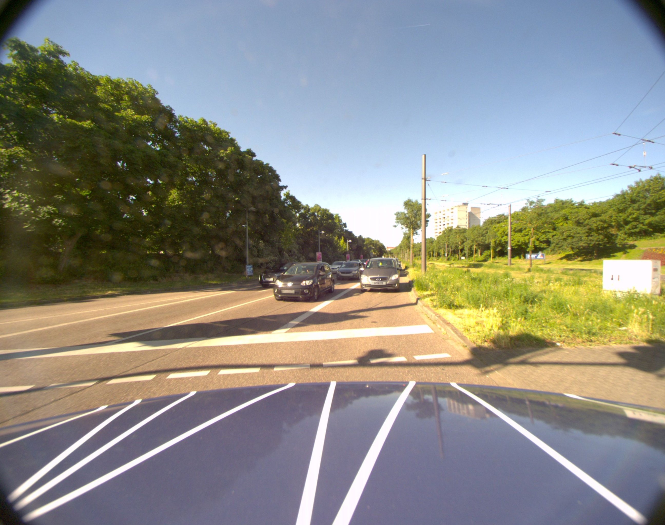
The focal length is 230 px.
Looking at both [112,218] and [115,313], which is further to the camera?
[112,218]

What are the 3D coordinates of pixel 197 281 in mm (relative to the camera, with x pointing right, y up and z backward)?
(-10108, -1193, -17364)

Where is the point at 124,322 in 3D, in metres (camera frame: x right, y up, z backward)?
(-6.09, -1.66, -6.81)

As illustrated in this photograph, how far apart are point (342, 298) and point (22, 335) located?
9.06 meters

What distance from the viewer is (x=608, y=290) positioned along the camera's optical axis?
322 inches

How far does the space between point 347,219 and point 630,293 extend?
215 feet

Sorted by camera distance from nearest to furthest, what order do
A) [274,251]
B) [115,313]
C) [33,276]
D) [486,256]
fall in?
[115,313] < [33,276] < [274,251] < [486,256]

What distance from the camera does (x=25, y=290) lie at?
10.8 meters

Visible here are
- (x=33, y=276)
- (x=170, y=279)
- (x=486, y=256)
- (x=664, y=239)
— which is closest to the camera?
(x=33, y=276)

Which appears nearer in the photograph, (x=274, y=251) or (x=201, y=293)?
(x=201, y=293)

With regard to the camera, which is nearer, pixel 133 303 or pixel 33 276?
pixel 133 303

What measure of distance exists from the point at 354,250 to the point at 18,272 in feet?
213

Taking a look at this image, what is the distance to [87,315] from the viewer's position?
7863 mm

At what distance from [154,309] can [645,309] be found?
13.8 meters

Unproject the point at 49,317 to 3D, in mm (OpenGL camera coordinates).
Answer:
(-9302, -1708, -7631)

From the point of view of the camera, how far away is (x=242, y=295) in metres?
11.6

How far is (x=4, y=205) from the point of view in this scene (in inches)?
402

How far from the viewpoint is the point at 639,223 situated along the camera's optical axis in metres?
35.7

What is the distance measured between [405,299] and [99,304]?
41.9ft

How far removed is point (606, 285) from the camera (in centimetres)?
823

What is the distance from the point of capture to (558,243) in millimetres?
38843

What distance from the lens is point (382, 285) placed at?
412 inches

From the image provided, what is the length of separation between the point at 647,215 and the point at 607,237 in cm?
657
